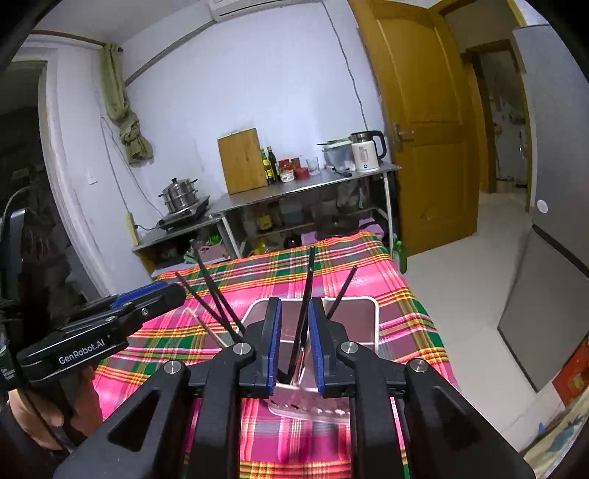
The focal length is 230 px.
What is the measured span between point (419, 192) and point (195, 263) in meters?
1.590

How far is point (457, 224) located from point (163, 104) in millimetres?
2528

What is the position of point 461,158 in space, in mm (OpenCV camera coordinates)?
(1250, -656, 1237)

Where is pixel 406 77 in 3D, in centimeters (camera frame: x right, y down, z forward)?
(72.1, -106.7, 99.0)

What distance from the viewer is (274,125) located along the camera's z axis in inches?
57.64

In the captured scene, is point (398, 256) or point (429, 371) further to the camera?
point (398, 256)

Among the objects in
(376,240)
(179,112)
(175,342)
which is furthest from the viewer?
(179,112)

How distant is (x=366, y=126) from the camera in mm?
1469

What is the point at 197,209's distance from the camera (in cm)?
132.2

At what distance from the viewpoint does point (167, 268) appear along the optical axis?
4.846 feet

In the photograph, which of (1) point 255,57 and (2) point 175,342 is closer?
(2) point 175,342

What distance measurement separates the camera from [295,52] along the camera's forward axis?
120.3 cm

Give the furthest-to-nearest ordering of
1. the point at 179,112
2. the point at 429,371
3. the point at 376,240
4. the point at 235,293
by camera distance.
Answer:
the point at 179,112
the point at 376,240
the point at 235,293
the point at 429,371

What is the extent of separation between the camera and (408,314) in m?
0.332

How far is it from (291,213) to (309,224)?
0.494 feet

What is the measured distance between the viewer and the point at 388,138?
4.046 feet

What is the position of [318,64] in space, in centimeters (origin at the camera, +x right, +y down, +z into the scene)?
(18.9, -132.7, 124.9)

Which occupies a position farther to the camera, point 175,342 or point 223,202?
point 223,202

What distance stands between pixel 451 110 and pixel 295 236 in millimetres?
1537

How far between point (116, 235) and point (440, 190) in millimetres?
2249

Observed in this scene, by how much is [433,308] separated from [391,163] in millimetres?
903

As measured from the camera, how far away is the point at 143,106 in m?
1.280

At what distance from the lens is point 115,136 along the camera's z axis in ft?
3.882
